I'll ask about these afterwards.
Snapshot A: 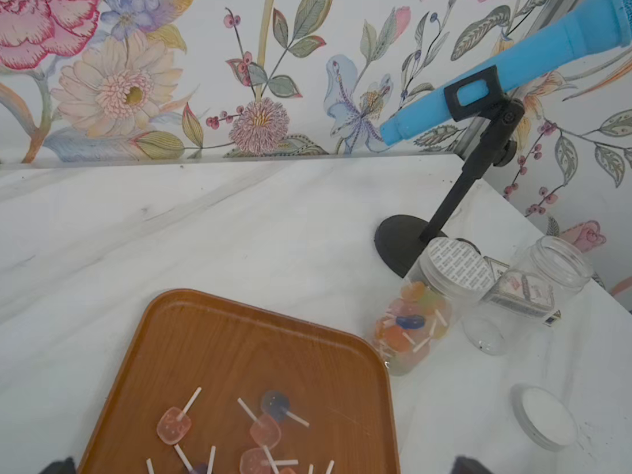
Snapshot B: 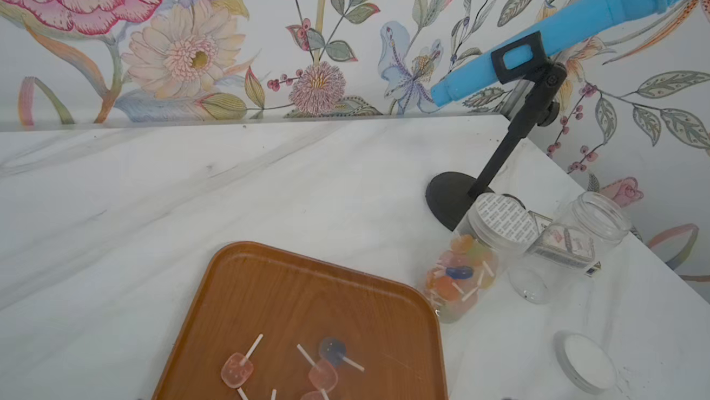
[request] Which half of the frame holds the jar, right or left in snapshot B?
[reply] right
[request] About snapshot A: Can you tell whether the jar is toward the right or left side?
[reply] right
